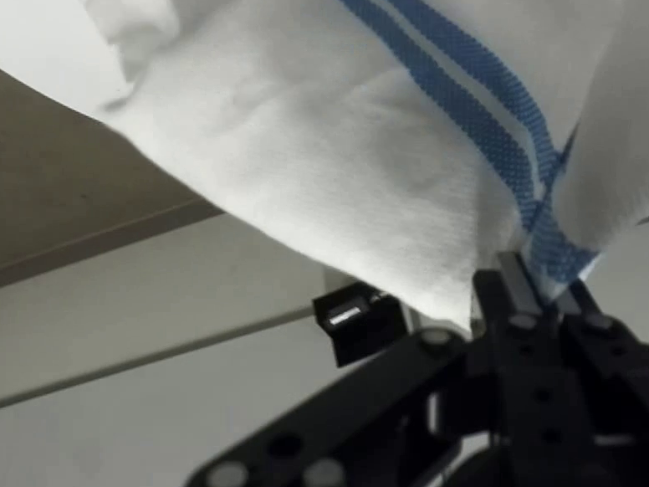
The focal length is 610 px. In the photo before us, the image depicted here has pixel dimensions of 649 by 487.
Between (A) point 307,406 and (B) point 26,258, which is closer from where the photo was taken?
(A) point 307,406

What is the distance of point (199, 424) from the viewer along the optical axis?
163.4 cm

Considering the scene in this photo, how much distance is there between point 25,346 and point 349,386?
6.895 feet

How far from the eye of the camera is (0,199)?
6.348 ft

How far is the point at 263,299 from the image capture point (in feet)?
5.703

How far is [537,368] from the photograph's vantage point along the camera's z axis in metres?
0.103

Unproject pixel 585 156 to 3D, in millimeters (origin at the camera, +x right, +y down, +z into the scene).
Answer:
(68, -23, 153)

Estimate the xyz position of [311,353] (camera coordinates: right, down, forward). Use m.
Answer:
(-0.030, 0.283, 1.606)

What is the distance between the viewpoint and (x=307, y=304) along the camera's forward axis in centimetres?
168.0

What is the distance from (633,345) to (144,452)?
5.589ft

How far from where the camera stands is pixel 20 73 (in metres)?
0.788

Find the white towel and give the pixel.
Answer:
[341,125]

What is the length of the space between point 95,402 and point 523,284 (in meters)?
1.824

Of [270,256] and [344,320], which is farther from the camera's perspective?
[270,256]

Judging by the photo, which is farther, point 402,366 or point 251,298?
point 251,298

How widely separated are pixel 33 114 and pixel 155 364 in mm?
726

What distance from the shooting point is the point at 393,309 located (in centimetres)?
156.4

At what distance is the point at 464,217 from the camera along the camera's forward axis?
0.563 ft
